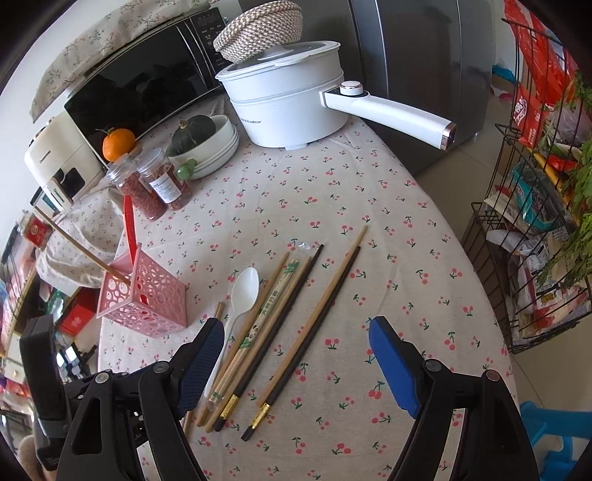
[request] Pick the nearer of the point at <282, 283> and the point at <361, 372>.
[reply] The point at <361, 372>.
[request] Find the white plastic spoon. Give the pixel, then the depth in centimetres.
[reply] <244, 289>, 26.3 centimeters
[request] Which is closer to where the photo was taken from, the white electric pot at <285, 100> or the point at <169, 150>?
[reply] The white electric pot at <285, 100>.
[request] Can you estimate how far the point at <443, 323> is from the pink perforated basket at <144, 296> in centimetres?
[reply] ~31.1 centimeters.
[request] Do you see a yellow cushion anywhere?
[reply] Nope.
